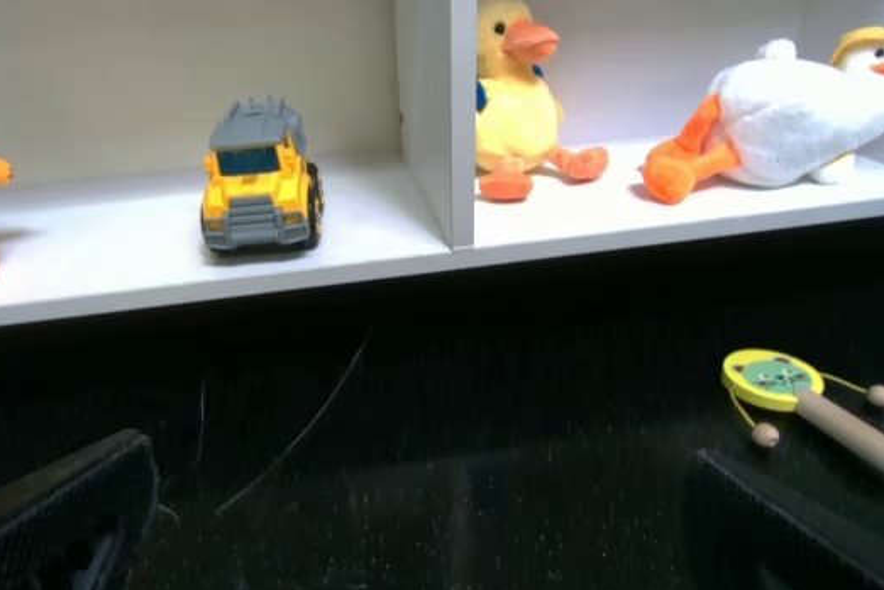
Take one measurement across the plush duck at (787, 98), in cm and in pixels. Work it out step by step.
Actual size ≈ 8.7 cm
Edges: (779, 40), (799, 178)
Size in pixels = √((799 − 779)² + (178 − 40)²) = 139 px
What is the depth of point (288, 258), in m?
0.31
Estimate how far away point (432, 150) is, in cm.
32.2
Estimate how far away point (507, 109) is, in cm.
35.0
